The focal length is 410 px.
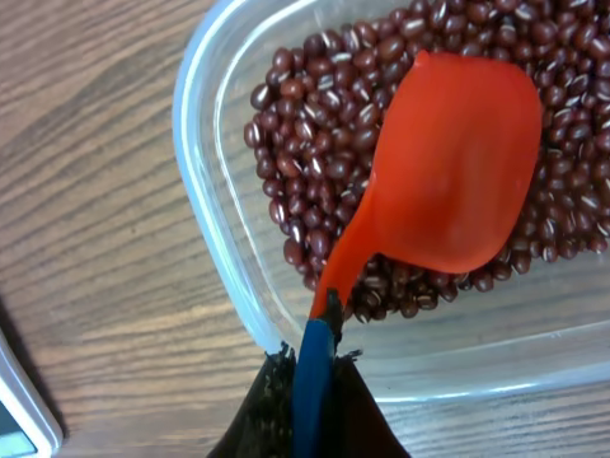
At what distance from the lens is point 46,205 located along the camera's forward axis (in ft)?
0.70

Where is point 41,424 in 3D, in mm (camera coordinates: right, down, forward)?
(-148, 109, 236)

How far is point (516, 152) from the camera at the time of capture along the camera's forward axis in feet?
0.35

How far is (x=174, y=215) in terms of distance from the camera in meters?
0.20

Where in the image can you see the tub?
[234, 261]

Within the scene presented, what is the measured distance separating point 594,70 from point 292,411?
119 millimetres

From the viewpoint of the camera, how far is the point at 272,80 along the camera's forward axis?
0.12 m

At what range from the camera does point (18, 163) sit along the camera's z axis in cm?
21.2

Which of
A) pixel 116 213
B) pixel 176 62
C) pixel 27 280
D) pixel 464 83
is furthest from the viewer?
pixel 27 280

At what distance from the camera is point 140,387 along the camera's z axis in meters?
0.23

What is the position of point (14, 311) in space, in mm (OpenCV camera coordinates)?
(-163, 46, 238)

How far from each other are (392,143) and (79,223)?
0.565 ft

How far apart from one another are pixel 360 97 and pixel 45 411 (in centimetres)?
24.9

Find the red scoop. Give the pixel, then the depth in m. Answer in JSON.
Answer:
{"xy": [454, 166], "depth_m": 0.107}

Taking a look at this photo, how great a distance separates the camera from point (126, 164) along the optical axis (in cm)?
19.7

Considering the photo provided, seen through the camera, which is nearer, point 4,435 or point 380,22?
point 380,22

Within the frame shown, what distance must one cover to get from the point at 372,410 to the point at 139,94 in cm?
17.2

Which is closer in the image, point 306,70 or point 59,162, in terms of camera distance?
point 306,70

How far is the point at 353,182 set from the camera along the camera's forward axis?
123mm
